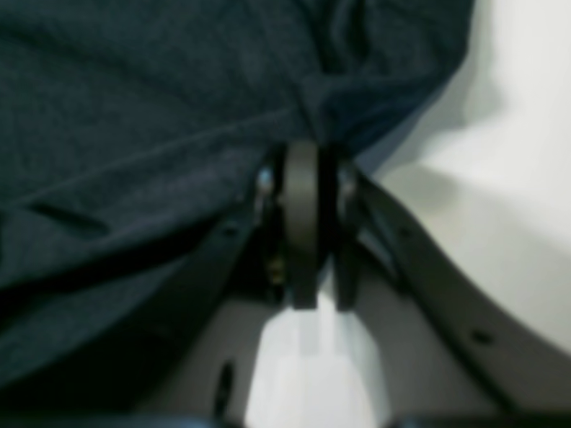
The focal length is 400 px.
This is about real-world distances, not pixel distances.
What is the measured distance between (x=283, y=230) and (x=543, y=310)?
7.6 centimetres

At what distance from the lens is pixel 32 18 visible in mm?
150

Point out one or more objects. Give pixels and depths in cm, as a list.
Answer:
- shirt (75, 89): 14.5 cm

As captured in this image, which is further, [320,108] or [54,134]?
[54,134]

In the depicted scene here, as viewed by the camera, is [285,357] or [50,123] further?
[50,123]

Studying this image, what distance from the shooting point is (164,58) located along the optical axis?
14.1 centimetres

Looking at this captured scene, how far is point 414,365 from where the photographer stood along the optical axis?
2.68 inches

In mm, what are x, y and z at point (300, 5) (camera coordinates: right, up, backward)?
(5, 71, -133)

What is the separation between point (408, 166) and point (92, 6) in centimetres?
12.8

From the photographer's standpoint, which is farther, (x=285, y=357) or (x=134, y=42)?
(x=134, y=42)

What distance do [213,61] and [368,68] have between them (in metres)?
0.054

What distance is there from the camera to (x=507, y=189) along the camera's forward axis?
0.112 metres

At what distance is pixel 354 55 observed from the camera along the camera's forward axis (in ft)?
0.406

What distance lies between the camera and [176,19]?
0.471ft

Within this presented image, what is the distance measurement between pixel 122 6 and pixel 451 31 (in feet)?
0.382

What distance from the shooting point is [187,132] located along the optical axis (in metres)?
0.133

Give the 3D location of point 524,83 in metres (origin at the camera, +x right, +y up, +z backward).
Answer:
(0.074, 0.041, -0.115)

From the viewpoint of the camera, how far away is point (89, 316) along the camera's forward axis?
0.126 meters
